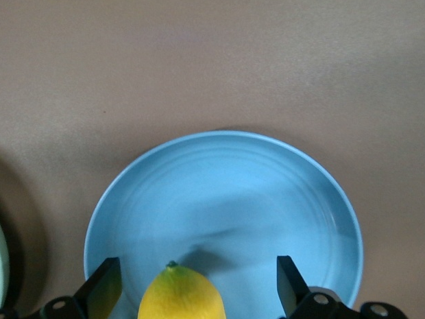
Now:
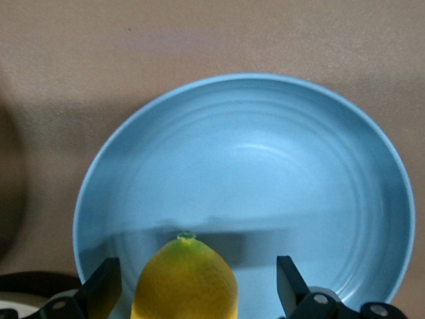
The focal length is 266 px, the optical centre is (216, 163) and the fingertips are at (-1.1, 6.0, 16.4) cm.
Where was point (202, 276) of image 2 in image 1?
[185, 298]
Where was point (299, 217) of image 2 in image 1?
[270, 234]
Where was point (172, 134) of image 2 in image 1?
[157, 178]
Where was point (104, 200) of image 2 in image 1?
[107, 236]
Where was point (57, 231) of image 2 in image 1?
[75, 273]
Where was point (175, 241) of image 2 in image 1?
[163, 271]
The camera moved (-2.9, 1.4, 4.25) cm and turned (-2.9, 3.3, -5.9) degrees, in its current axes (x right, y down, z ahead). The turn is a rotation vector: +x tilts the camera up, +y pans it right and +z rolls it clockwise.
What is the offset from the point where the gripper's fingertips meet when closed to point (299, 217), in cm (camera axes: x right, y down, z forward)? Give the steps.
Match in image 1: (270, 234)
Lens distortion: small
Corrected for the turn = (270, 234) rotated by (2.9, -3.3, 5.9) degrees = (247, 223)
Disparity in x = 247 − 299 = -52 px
Pixels from centre = 247 − 216 = 31 px
Depth = (focal length × move right − pixels from centre × move ahead) ÷ disparity = (266 × (-2.9) − 31 × 4.25) ÷ (-52) = (-771.4 − 131.75) ÷ (-52) = -903.15 ÷ (-52) = 17.4 cm
Right of the camera = (x − centre x) × depth ÷ focal length = (299 − 216) × 17.4 ÷ 266 = 5.4 cm
Down from the camera = (y − centre y) × depth ÷ focal length = (217 − 163) × 17.4 ÷ 266 = 3.5 cm
From the fingertips = (right, down, depth) − fingertips = (5.4, 3.5, 17.4) − (-1.1, 6.0, 16.4) = (6.5, -2.5, 1.0) cm
If I closed now, would that point be between the fingertips? no
